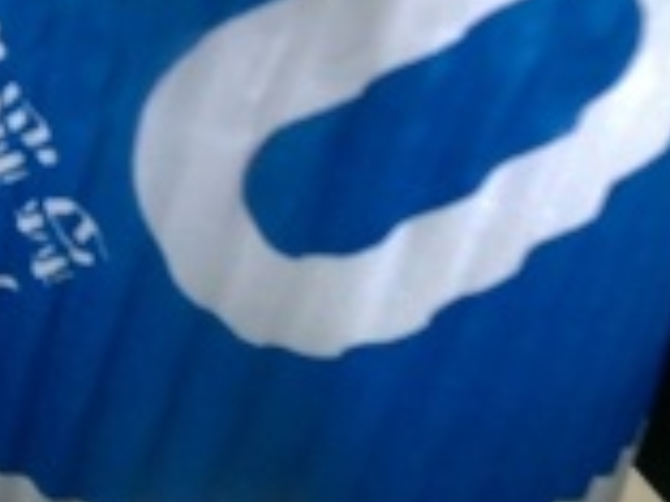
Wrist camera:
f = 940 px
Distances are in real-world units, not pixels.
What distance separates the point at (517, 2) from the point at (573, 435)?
30 mm
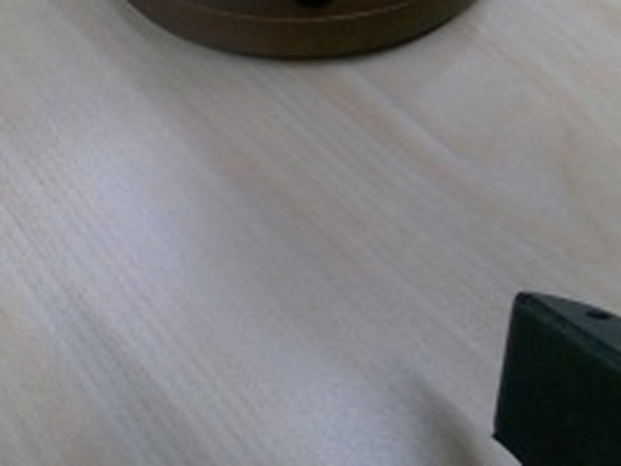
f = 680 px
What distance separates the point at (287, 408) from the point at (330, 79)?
79 mm
